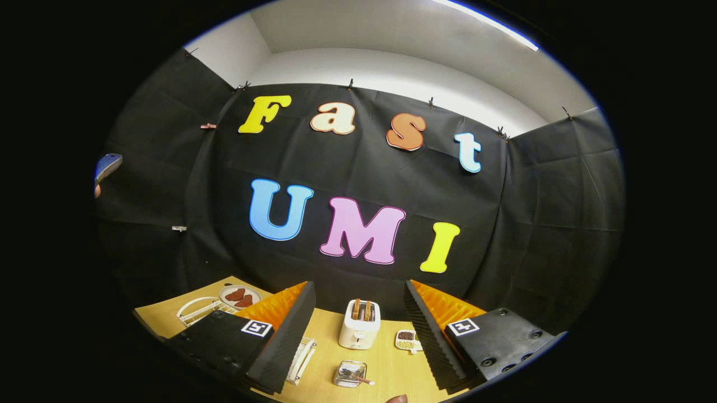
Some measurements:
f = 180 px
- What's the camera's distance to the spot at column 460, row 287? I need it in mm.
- 828 millimeters.
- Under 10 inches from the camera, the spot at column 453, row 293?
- No.
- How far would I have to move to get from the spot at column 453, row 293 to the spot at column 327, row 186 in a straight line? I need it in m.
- 0.931 meters.
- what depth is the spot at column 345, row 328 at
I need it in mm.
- 451 millimeters.
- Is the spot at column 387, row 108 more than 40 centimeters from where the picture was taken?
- Yes.
